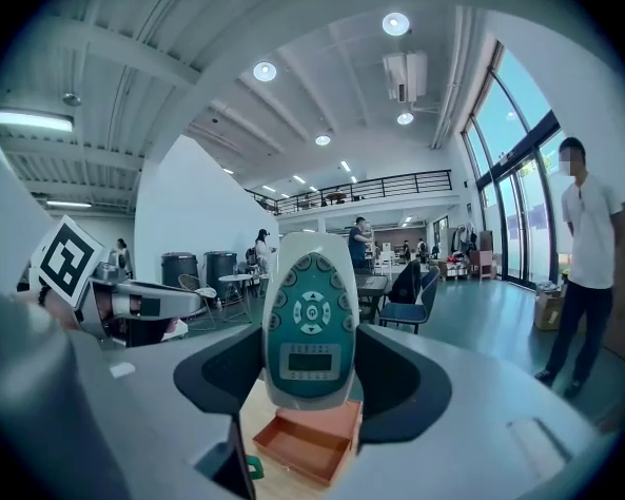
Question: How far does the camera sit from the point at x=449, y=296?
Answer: That's 7.7 ft.

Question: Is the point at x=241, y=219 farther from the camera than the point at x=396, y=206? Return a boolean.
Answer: false

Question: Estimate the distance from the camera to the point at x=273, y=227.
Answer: Roughly 16.8 ft from the viewpoint.

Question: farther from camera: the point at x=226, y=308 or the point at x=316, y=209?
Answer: My answer is the point at x=316, y=209.

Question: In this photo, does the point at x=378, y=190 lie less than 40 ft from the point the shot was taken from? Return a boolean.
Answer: true

